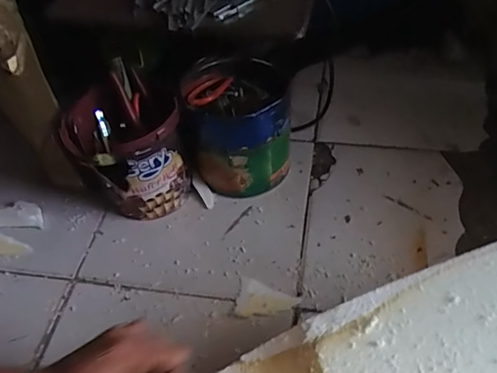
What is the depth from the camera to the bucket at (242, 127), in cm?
66.0
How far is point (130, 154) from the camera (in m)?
0.56
